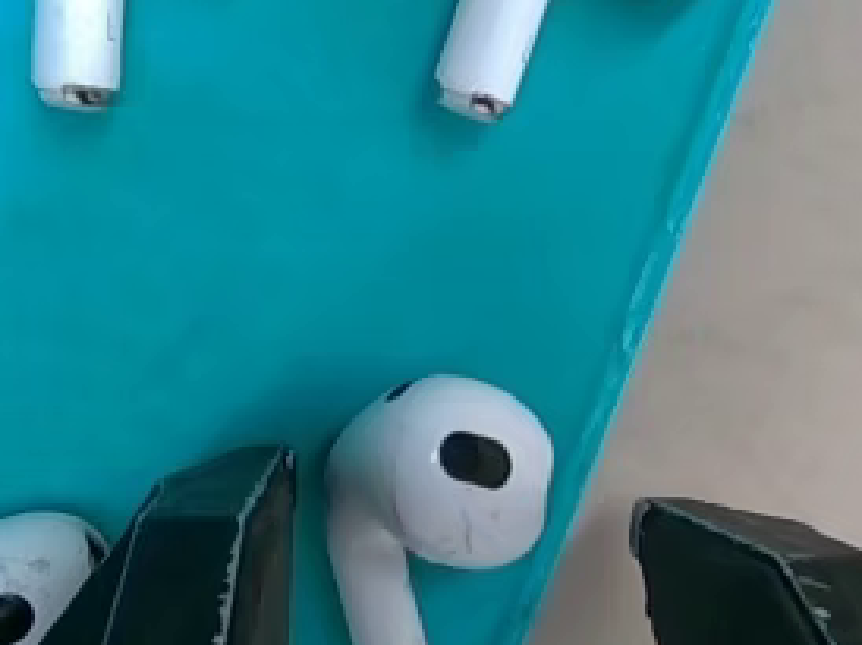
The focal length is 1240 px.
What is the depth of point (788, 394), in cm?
10.8
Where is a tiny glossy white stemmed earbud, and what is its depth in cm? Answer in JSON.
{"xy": [442, 470], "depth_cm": 9.5}
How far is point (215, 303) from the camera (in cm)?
10.0
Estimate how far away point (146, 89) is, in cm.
9.3
